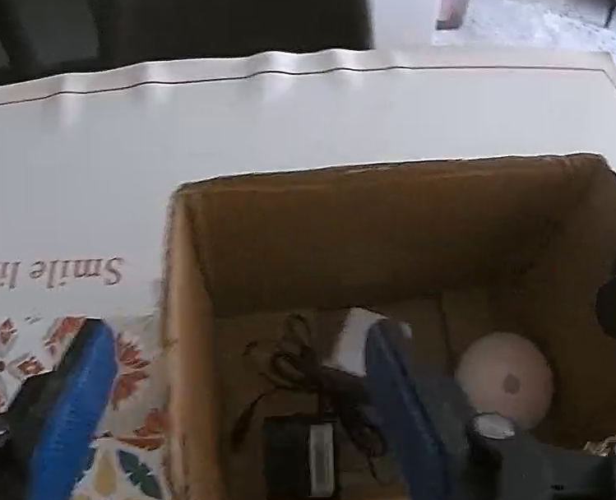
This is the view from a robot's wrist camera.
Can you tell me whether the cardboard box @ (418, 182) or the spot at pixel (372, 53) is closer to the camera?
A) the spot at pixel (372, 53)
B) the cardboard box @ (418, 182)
B)
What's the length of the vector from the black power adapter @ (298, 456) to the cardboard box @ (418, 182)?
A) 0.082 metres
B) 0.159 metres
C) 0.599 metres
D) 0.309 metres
B)
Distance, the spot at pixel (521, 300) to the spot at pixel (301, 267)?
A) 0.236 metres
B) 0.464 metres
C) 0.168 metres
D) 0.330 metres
C)
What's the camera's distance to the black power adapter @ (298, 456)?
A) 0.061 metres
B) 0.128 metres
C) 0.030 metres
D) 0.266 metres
D)
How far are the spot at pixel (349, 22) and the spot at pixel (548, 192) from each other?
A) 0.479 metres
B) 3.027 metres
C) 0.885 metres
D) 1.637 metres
A)
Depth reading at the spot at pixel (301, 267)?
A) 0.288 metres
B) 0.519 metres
A)
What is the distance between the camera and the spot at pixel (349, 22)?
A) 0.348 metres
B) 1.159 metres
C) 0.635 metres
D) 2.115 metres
C)
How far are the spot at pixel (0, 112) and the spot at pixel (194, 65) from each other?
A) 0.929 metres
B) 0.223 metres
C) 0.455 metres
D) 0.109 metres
B)
